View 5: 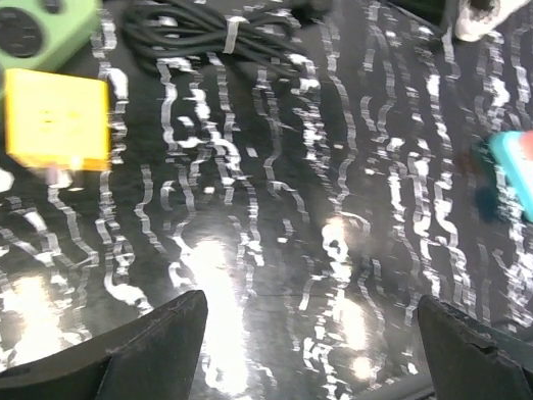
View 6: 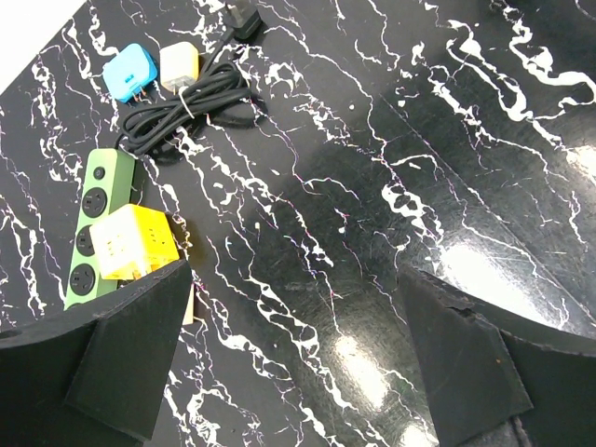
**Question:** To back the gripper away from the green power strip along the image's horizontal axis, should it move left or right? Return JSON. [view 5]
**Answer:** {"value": "right"}

